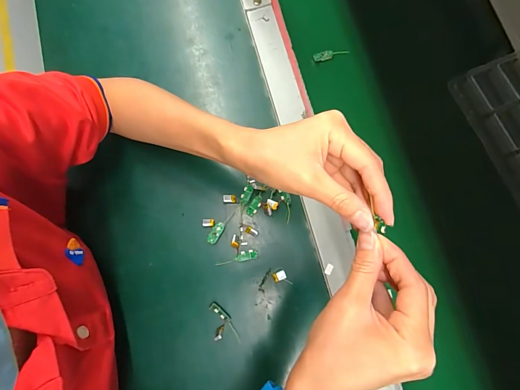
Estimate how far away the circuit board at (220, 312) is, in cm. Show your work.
Edge pixels: (210, 303), (230, 320)
Physical span ≈ 3.1 cm
Apparent span = √((230 − 210)² + (320 − 303)²) = 26 px
Focal length ≈ 310 px
Distance = focal length × physical span / apparent span = 310 × 3.1 / 26 = 37.0 cm
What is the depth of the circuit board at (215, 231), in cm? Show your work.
Edge pixels: (222, 222), (209, 243)
Physical span ≈ 3.1 cm
Apparent span = √((222 − 209)² + (243 − 222)²) = 25 px
Distance = focal length × physical span / apparent span = 310 × 3.1 / 25 = 38.4 cm
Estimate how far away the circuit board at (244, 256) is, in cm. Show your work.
Edge pixels: (233, 259), (258, 255)
Physical span ≈ 3.0 cm
Apparent span = √((258 − 233)² + (259 − 255)²) = 25 px
Distance = focal length × physical span / apparent span = 310 × 3.0 / 25 = 37.2 cm
